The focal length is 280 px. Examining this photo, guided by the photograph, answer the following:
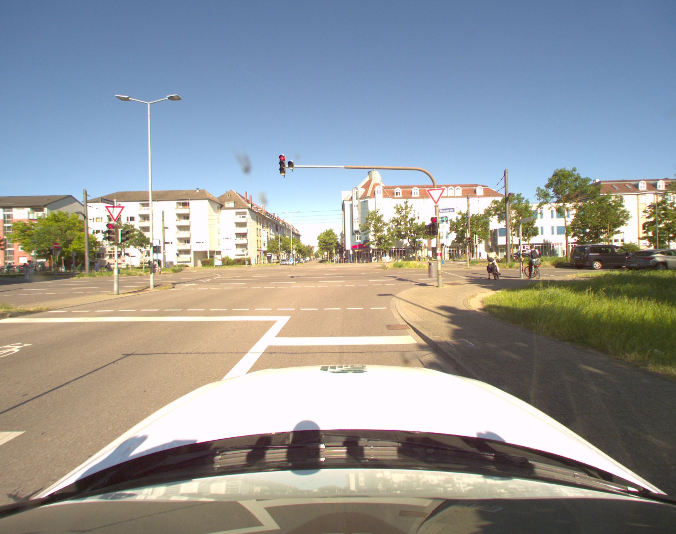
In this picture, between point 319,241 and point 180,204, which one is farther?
point 319,241

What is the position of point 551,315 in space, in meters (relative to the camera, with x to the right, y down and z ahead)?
(4.06, 0.90, 5.34)

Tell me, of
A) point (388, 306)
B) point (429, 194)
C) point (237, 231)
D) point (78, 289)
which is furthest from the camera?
point (237, 231)

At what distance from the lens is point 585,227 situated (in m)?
46.1

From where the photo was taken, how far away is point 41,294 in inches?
576

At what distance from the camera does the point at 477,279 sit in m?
15.9

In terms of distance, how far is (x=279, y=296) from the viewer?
1122cm

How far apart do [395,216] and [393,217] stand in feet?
14.6

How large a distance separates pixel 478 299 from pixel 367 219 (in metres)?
44.1

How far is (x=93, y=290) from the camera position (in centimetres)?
1594

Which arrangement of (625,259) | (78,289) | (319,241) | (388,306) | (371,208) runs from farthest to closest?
(319,241) → (371,208) → (625,259) → (78,289) → (388,306)

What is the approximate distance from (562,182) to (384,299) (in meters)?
23.2

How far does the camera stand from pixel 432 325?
5.98m

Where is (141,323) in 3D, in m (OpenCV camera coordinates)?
(-4.82, 1.36, 6.95)

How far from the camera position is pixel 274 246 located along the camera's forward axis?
246 feet

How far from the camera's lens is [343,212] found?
6480 cm

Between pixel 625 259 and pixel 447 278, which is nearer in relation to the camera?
pixel 447 278

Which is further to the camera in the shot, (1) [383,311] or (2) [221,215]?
(2) [221,215]

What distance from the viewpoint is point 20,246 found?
5247 cm

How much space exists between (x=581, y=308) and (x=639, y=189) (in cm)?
8019

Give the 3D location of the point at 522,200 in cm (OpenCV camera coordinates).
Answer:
(2165, -776, 3256)

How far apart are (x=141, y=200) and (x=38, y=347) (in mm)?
69942

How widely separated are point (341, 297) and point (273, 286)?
224 inches
